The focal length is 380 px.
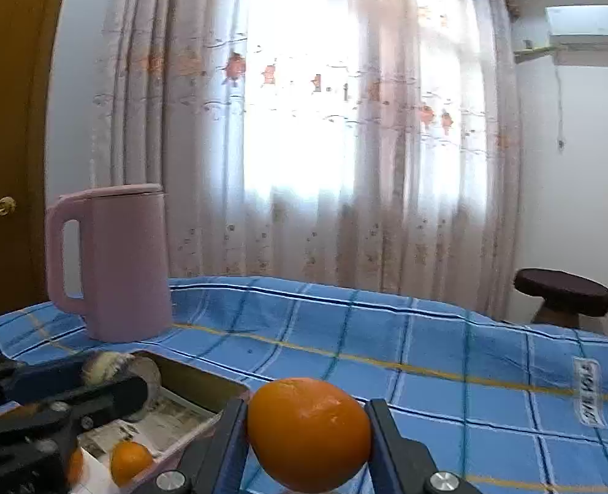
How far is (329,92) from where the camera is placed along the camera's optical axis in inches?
54.80

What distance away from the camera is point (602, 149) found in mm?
1793

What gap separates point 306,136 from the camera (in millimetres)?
1377

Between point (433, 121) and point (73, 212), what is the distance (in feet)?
5.586

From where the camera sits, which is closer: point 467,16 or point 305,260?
point 305,260

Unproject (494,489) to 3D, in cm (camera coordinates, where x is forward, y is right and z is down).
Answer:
(21.2, 14.6, 17.5)

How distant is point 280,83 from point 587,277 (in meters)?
2.126

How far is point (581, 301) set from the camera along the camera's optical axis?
1.567 m

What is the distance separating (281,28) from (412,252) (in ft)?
3.788

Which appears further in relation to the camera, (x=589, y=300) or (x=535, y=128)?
(x=535, y=128)

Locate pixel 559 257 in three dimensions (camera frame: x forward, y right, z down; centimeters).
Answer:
(208.1, 168.6, -0.1)

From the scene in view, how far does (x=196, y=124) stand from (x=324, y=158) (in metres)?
0.525

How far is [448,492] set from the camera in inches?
2.54

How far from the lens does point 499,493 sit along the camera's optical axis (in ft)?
0.680

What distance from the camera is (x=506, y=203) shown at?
85.58 inches

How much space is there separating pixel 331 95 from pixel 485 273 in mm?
1458

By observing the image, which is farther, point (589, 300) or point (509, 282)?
point (509, 282)

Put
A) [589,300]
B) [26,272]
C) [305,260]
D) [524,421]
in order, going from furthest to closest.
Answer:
1. [589,300]
2. [305,260]
3. [26,272]
4. [524,421]

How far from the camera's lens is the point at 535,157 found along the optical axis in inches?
85.63

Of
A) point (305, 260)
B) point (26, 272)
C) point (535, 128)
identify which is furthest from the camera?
point (535, 128)

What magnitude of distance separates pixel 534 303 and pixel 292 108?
1.923 m

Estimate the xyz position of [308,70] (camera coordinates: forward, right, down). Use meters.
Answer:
(1.321, 0.017, -0.676)

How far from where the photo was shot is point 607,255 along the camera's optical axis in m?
1.808
